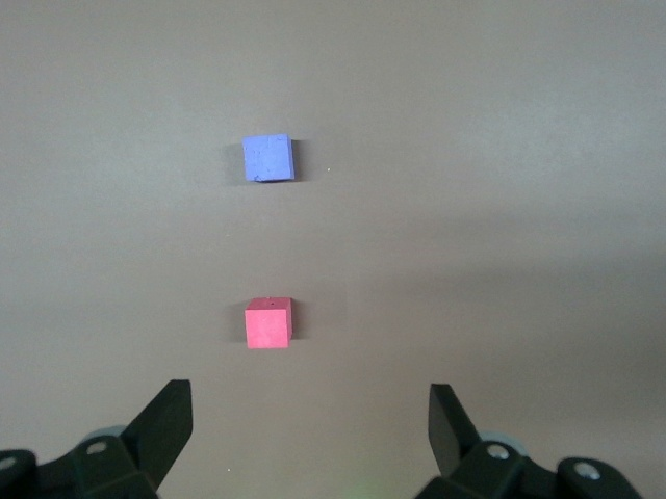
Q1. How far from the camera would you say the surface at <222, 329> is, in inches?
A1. The camera is 25.4 in from the surface at <222, 329>.

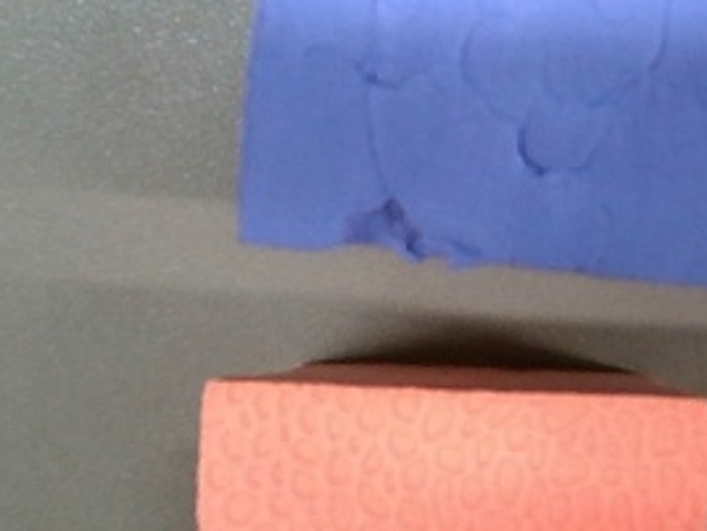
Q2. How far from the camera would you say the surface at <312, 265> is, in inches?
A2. The camera is 7.0 in from the surface at <312, 265>.

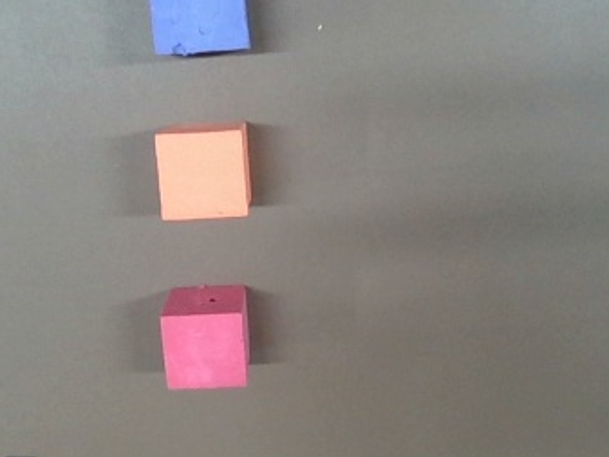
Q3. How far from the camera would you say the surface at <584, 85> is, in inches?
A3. The camera is 21.0 in from the surface at <584, 85>.

